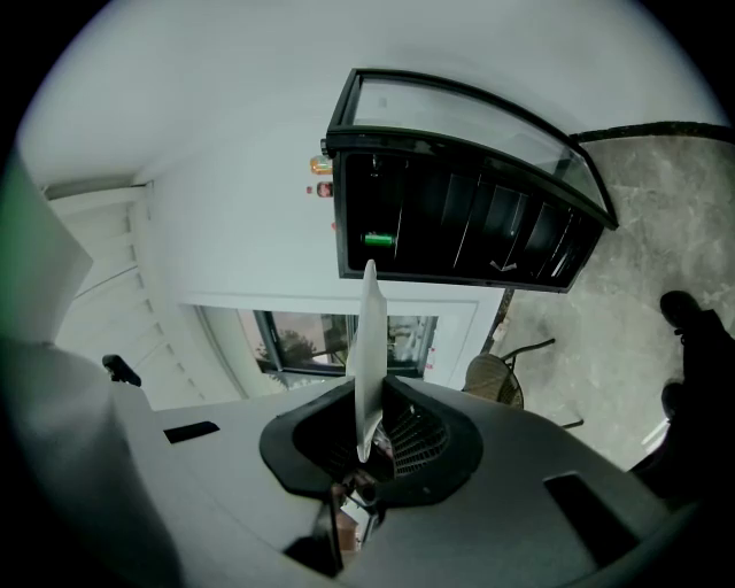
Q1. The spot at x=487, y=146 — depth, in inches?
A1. 10.1 in

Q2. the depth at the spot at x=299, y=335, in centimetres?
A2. 142.9 cm

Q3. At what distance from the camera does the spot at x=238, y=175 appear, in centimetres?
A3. 57.0 cm

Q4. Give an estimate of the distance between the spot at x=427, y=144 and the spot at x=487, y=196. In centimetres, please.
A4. 49.5 cm

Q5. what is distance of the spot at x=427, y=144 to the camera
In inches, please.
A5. 10.5 in

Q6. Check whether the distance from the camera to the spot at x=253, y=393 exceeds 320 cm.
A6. No

